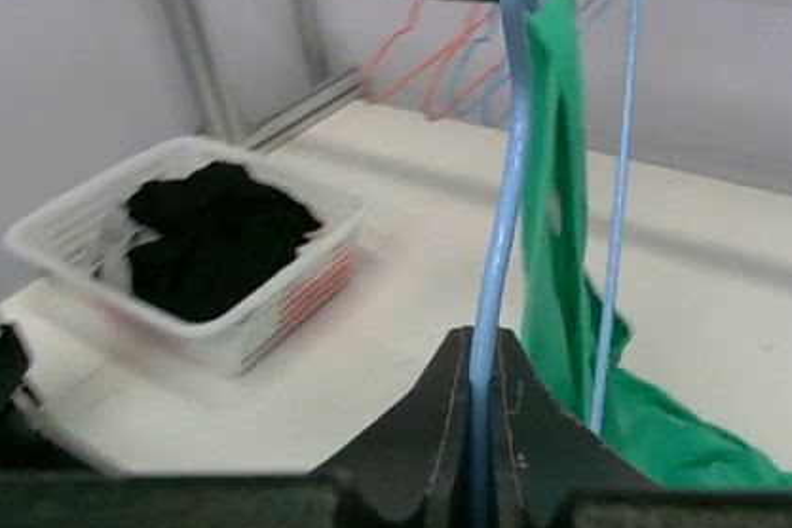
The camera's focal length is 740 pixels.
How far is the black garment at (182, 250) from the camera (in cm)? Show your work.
Actual size ~ 17.2 cm
Edge pixels: (133, 289), (265, 186)
Size in pixels = sqrt((265 - 133)**2 + (289 - 186)**2) = 167 px
Distance = focal length * actual size / size in pixels = 740 * 17.2 / 167 = 76.2 cm
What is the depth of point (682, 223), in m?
0.917
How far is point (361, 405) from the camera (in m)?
0.711
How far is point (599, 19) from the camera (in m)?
0.987
